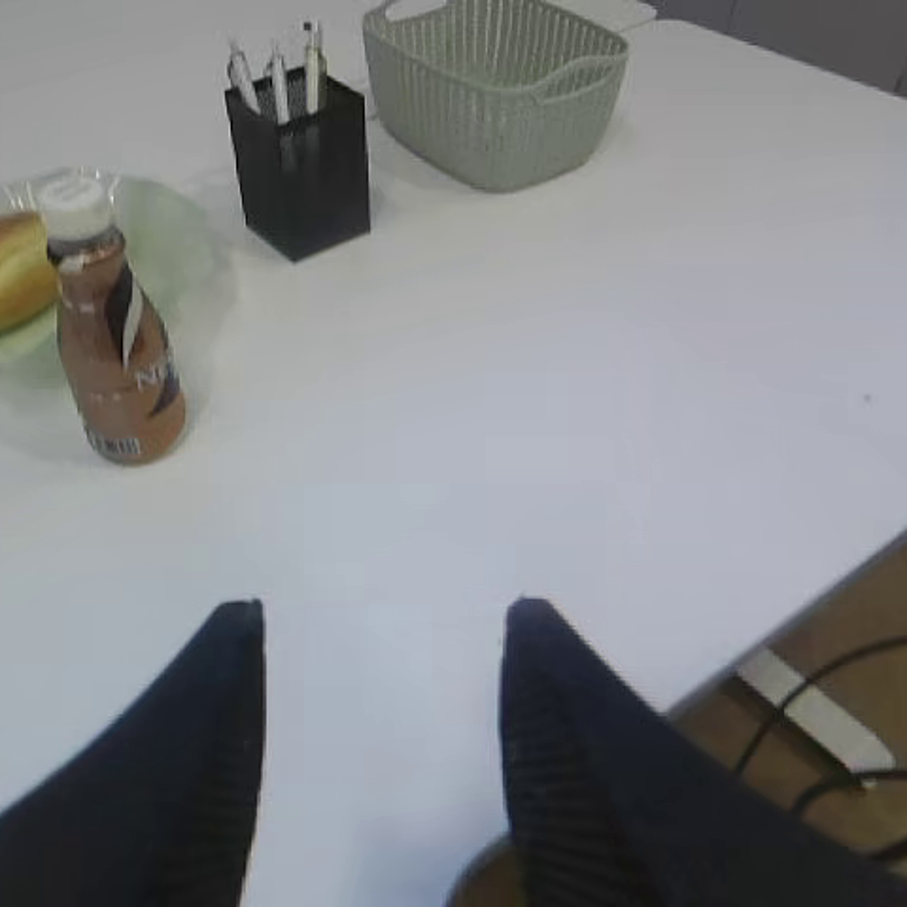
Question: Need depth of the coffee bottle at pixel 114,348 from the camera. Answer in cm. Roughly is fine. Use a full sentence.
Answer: Measured from the camera, the coffee bottle at pixel 114,348 is 48 centimetres away.

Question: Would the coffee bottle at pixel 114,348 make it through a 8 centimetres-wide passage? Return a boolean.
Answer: true

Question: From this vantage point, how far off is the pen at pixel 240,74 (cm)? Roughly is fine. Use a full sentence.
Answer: The pen at pixel 240,74 lies at roughly 64 centimetres from the camera.

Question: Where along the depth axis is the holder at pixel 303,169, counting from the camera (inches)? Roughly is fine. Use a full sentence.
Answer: The z-distance from the camera to the holder at pixel 303,169 is 25 inches.

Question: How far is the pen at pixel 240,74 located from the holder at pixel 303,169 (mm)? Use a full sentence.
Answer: A straight line from the pen at pixel 240,74 to the holder at pixel 303,169 would be 77 millimetres long.

